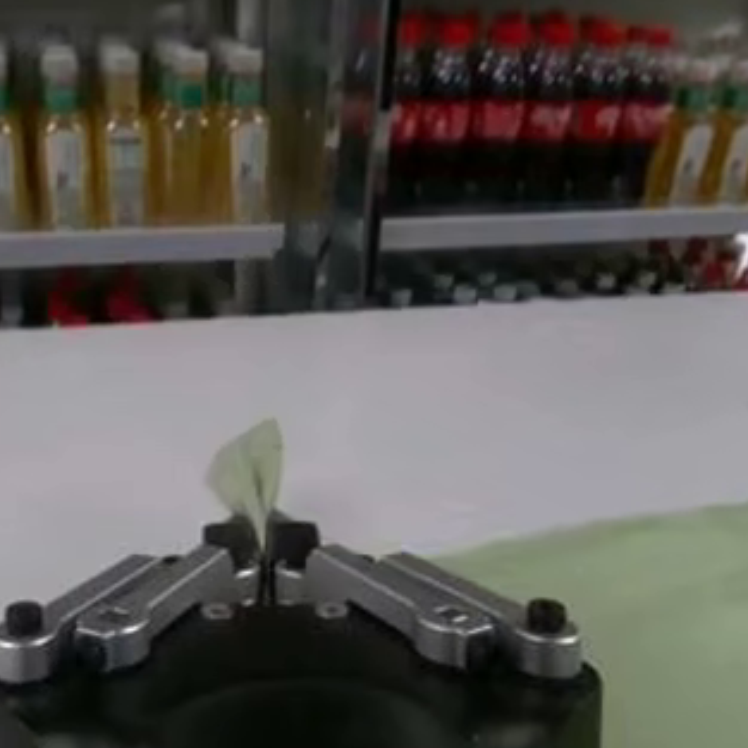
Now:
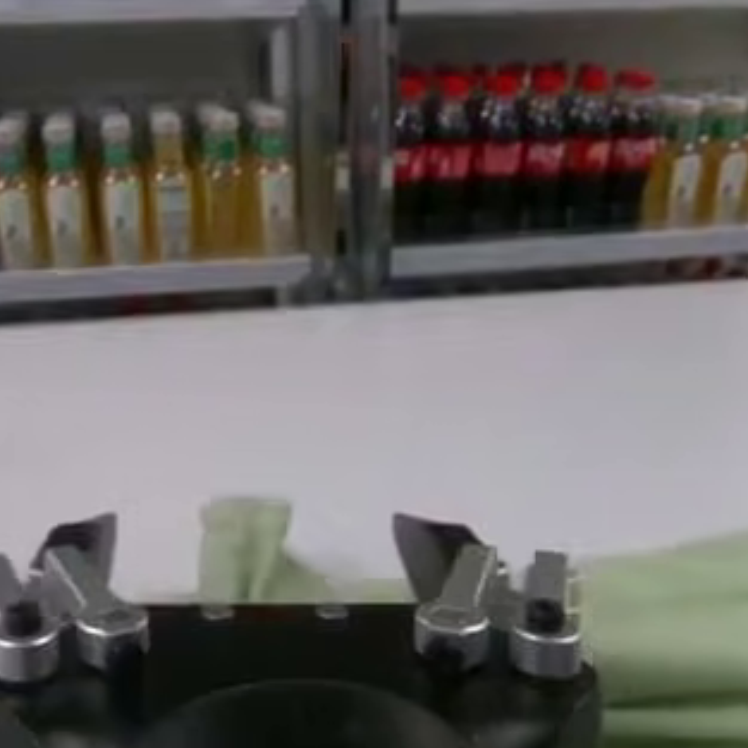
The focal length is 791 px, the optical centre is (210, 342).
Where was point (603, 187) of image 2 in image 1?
[608, 157]
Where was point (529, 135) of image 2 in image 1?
[533, 94]
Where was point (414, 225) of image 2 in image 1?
[404, 193]
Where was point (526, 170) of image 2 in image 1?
[529, 135]
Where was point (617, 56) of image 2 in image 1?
[616, 8]
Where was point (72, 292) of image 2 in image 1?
[3, 261]
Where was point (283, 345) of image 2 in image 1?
[305, 377]
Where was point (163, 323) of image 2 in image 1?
[136, 337]
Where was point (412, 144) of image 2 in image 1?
[406, 99]
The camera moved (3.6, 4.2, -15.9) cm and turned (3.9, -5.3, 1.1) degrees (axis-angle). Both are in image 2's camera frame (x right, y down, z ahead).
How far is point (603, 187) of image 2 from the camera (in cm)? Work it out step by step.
In image 1: (608, 157)
Lens distortion: small
Without the rotation = (608, 157) rotated by (-3.9, 5.3, -1.1) degrees = (695, 196)
Shift in x = 695 − 603 = 92 px
Pixels from centre = 695 − 210 = 485 px
Depth = (focal length × move right − pixels from centre × move ahead) ÷ shift = (791 × 3.6 − 485 × (-15.9)) ÷ 92 = (2847.6 − (-7711.5)) ÷ 92 = 10559.1 ÷ 92 = 114.8 cm
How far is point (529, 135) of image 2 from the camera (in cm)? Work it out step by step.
In image 1: (533, 94)
Lens distortion: small
Without the rotation = (533, 94) rotated by (-3.9, 5.3, -1.1) degrees = (610, 136)
Shift in x = 610 − 529 = 81 px
Pixels from centre = 610 − 210 = 400 px
Depth = (focal length × move right − pixels from centre × move ahead) ÷ shift = (791 × 3.6 − 400 × (-15.9)) ÷ 81 = (2847.6 − (-6360)) ÷ 81 = 9207.6 ÷ 81 = 113.7 cm
